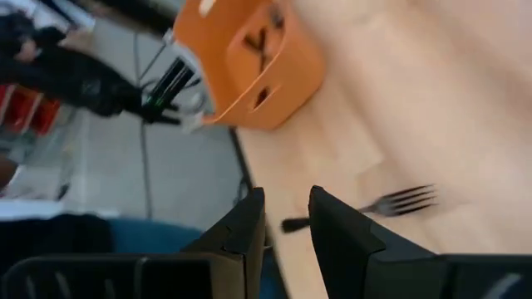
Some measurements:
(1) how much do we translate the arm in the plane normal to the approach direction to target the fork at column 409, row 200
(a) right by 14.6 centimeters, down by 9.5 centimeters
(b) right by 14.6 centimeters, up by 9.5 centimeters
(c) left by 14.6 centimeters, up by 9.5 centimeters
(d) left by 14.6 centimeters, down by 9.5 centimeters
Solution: (a) right by 14.6 centimeters, down by 9.5 centimeters
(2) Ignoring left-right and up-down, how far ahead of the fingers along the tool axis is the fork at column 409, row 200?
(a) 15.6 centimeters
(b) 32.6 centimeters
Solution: (a) 15.6 centimeters
